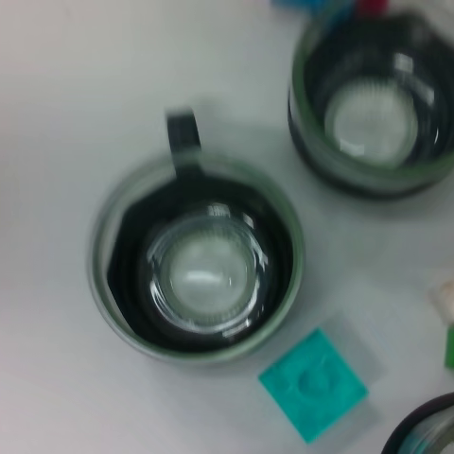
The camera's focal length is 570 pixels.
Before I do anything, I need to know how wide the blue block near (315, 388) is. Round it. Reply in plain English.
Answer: Just about 3 cm.
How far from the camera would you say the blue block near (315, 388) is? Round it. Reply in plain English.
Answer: I'd say 23 cm.
